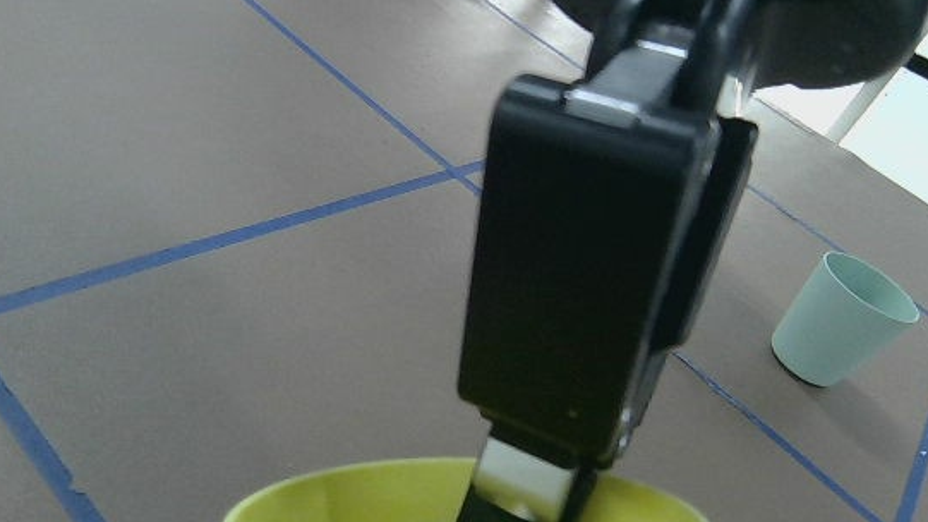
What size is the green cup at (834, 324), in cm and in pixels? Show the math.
Actual span: about 10.2 cm
Edges: (789, 370), (884, 275)
Span in pixels = sqrt((884 - 789)^2 + (370 - 275)^2) = 134 px
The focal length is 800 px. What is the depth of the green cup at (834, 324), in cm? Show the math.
Distance from the camera = focal length * actual span / span in pixels = 800 * 10.2 / 134 = 60.9 cm
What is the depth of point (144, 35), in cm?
62.5
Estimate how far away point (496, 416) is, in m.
0.151
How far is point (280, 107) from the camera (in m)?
0.621
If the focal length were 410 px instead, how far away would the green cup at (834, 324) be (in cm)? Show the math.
Distance from the camera = focal length * actual span / span in pixels = 410 * 10.2 / 134 = 31.2 cm
